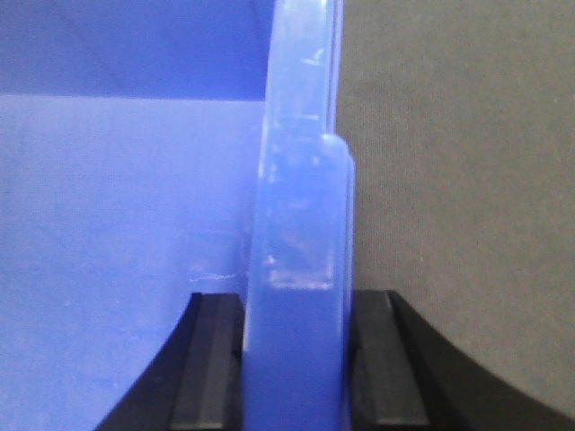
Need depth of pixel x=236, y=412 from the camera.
The range from the camera to pixel x=236, y=412 is 88 millimetres.
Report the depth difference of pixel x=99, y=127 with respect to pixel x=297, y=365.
Pixel x=99, y=127 is farther from the camera than pixel x=297, y=365 by 208 millimetres.
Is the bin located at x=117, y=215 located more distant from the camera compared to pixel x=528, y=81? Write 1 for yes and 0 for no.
0
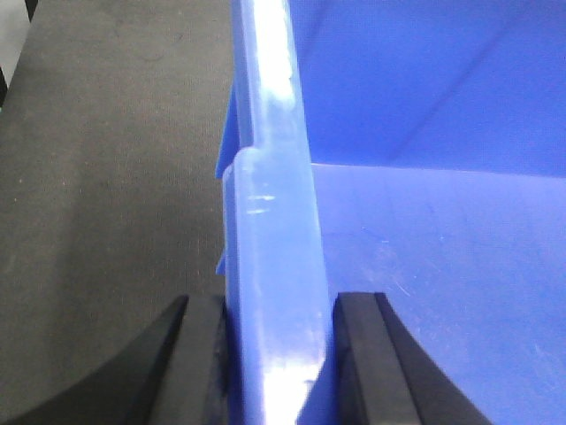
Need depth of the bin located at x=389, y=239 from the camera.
The range from the camera to the bin located at x=389, y=239 is 309 millimetres.
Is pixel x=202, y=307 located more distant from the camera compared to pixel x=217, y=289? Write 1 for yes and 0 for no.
0
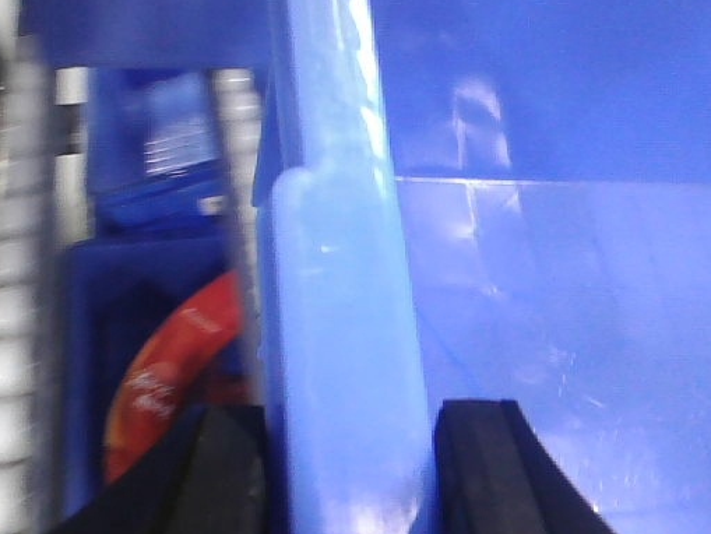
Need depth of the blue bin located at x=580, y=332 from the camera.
The range from the camera to the blue bin located at x=580, y=332 is 318 millimetres.
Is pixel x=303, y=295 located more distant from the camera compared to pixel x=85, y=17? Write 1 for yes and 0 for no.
0
